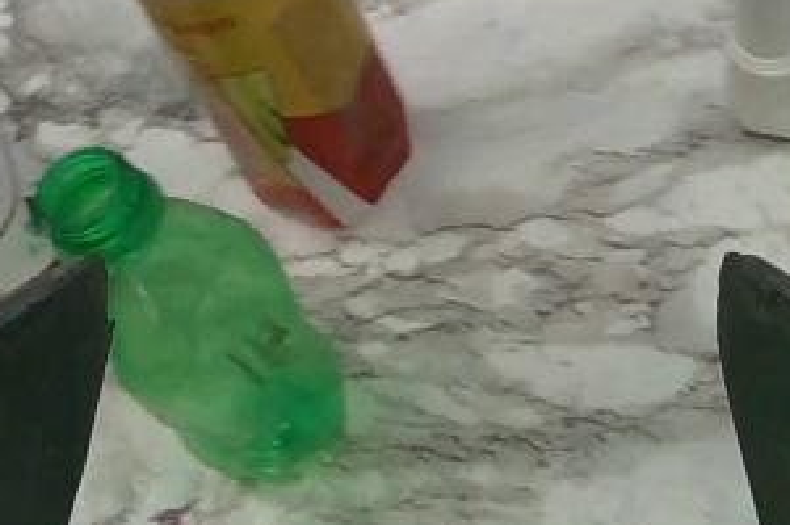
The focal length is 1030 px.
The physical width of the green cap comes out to 0.030 meters.
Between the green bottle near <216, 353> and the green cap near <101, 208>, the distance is 0.058 meters.
